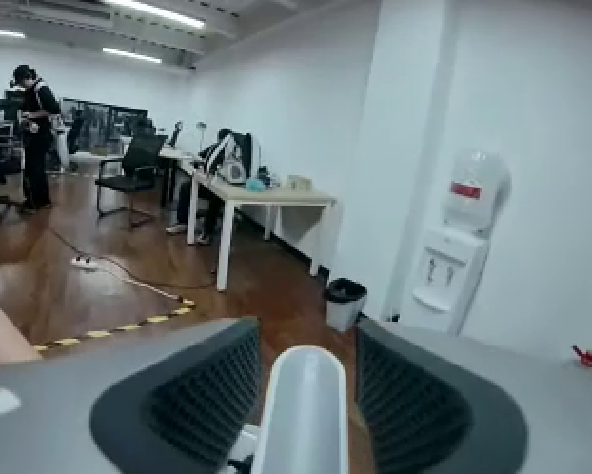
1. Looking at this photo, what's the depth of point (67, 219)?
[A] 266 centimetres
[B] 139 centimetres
[A] 266 centimetres
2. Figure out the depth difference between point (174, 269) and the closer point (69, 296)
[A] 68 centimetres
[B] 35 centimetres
[A] 68 centimetres
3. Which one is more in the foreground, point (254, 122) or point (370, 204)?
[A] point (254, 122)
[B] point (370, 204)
[B] point (370, 204)
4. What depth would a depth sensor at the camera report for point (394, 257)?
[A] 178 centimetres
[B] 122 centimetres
[A] 178 centimetres
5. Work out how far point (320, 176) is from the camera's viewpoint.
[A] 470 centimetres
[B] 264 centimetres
[B] 264 centimetres
